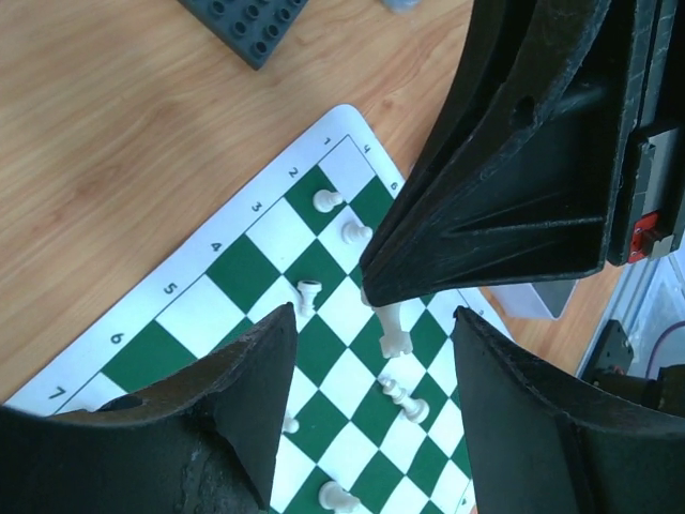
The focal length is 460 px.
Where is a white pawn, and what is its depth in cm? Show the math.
Location: (415, 407)
Opposite edges: (383, 388), (426, 416)
Span in pixels = √((426 − 383)² + (416 − 388)²) = 51 px
Actual span ≈ 4.1 cm
Distance from the camera = focal length × actual span / span in pixels = 460 × 4.1 / 51 = 37.0 cm
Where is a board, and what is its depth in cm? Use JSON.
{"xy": [268, 243], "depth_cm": 30.2}
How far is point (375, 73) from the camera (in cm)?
36.5
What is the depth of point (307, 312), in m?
0.312
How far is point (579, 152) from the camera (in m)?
0.137
